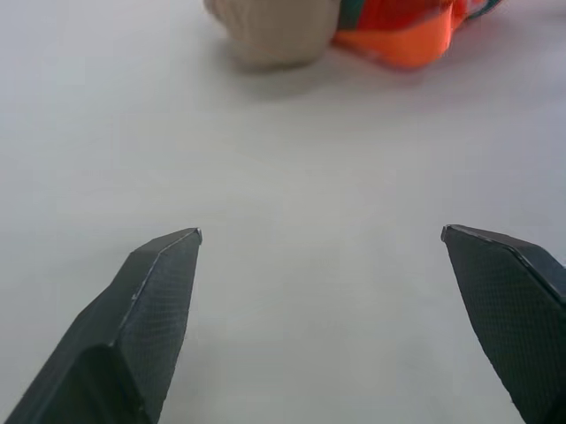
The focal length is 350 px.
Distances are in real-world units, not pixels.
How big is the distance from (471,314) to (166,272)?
0.074 m

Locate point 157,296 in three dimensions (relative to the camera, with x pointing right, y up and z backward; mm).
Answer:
(-25, -17, -69)

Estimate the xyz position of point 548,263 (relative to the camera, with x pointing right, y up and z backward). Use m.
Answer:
(0.052, -0.010, -0.067)

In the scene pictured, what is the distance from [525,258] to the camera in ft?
0.225

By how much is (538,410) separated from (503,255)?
0.029 meters

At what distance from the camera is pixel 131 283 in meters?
0.066

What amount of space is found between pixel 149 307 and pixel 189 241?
0.091 feet

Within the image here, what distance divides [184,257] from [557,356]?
0.258ft

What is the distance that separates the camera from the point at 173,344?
76mm

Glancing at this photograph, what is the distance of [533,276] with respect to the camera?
65mm

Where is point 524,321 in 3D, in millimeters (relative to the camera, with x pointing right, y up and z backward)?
(47, -21, -67)

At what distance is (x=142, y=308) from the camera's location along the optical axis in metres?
0.064

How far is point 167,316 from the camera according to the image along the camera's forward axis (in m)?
0.073

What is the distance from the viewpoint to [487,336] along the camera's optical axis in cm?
7.9

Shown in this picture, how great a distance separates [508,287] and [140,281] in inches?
2.92

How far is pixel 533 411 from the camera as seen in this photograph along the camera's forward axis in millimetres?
65

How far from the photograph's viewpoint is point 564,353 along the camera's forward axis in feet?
0.191
